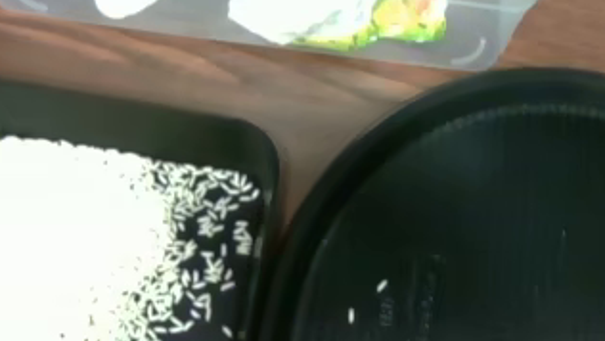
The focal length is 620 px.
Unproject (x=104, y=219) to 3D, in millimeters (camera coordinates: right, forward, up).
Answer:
(-95, 327, -24)

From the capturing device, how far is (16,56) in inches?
14.63

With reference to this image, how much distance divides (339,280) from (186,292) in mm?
74

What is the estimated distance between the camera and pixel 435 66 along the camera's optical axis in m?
0.377

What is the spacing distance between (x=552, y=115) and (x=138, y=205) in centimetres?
24.3

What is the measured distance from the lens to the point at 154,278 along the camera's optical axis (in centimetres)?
31.5

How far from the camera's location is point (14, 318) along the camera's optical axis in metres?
0.305

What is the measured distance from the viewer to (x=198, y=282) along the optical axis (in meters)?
0.315

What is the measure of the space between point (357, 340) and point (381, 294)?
27 millimetres

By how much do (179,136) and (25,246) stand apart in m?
0.087

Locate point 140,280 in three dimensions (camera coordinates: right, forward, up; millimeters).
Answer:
(-75, 314, -53)

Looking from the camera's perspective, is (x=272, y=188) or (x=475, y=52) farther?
(x=475, y=52)

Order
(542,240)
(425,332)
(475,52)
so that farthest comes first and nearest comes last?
(475,52) > (542,240) > (425,332)

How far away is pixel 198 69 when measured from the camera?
374 millimetres

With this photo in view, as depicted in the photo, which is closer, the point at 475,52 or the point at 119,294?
the point at 119,294

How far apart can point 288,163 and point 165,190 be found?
0.210 feet

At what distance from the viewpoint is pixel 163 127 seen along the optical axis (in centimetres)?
33.2

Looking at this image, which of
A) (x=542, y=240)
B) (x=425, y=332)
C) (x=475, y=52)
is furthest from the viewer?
(x=475, y=52)

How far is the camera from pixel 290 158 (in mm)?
350

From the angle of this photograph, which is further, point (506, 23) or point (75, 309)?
point (506, 23)

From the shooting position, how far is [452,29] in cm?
34.3

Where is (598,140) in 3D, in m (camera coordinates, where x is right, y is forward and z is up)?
(0.183, 0.363, 0.019)

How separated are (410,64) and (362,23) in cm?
4.5
